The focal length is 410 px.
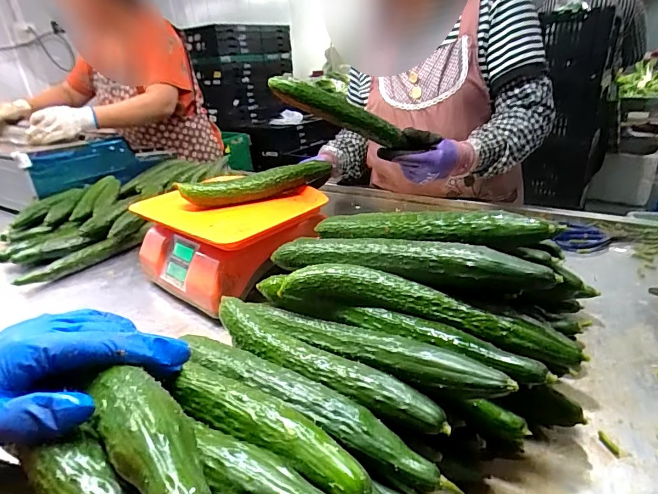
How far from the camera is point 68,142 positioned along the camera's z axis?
46.06 inches

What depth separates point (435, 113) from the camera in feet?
2.606

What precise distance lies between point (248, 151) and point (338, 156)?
5.767 feet

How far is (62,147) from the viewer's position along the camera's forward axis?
1141 mm

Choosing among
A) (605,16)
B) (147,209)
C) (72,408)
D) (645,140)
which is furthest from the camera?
(645,140)

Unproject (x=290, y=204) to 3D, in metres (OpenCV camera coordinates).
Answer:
(-0.061, -0.068, 0.660)

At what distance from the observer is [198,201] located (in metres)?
0.682

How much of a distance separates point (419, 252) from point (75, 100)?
1.694 m

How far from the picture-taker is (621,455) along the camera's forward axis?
1.137ft

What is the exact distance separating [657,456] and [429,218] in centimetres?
27.6

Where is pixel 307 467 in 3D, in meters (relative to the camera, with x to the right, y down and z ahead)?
(-0.012, 0.120, 0.223)

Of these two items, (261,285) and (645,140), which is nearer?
(261,285)

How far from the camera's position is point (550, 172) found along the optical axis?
1.513m

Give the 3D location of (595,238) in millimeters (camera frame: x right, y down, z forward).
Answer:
(440, -14, 681)

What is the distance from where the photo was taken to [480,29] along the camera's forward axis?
0.697m

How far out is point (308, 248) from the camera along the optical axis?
0.455 m

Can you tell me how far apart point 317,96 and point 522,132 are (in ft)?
1.172

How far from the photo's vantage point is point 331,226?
1.667ft

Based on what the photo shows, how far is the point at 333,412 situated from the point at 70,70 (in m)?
2.745

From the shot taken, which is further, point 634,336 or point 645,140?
point 645,140

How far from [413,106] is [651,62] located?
6.092 feet

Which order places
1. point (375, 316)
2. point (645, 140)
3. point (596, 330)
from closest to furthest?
point (375, 316)
point (596, 330)
point (645, 140)

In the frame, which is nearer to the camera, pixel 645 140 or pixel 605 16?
pixel 605 16
